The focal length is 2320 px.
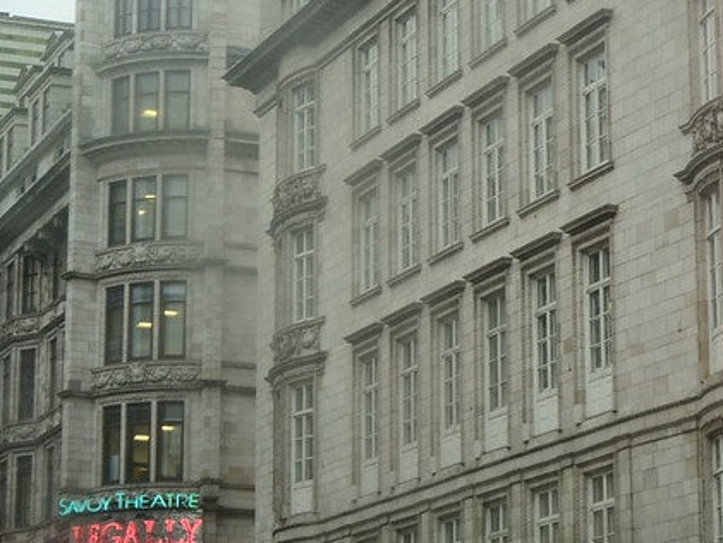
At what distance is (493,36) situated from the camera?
47906 millimetres

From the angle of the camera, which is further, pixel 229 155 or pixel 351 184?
pixel 229 155

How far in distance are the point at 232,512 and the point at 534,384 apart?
85.3 ft

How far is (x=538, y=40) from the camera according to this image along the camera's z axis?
45.7 m

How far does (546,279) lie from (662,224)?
16.8ft

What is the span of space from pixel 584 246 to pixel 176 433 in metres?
29.0

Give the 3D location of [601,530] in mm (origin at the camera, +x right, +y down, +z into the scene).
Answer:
(4339, 4668, 41737)

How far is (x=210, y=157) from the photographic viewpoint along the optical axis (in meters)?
71.0

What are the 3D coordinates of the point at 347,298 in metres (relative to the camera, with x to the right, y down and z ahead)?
(-0.31, 0.61, 53.20)

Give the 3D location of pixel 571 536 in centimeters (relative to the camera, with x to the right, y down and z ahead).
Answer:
(384, 487, 4245)

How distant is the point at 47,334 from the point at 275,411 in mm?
21855

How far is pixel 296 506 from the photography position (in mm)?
54626

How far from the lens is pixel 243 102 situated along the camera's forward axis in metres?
71.8

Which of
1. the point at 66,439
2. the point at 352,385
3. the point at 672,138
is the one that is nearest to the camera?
the point at 672,138

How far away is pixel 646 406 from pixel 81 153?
3603 centimetres

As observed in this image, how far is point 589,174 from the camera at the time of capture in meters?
42.7

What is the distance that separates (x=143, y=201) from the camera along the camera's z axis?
71.6 m

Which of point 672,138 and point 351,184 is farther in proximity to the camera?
point 351,184

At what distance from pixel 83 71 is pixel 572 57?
32.3 metres

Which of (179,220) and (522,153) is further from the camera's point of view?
(179,220)

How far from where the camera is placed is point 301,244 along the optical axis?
56203 millimetres

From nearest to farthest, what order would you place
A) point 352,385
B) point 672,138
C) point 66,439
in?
1. point 672,138
2. point 352,385
3. point 66,439

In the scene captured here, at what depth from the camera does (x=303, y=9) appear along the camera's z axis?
183ft
